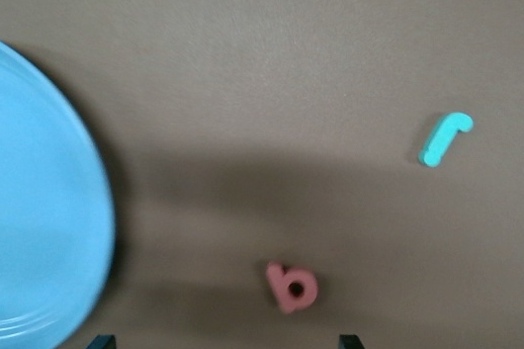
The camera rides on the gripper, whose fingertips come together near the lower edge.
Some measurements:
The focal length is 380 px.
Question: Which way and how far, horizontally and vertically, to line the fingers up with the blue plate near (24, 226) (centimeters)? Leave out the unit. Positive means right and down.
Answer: -12.3, -4.1

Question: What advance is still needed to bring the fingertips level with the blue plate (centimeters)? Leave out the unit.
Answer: 6.2

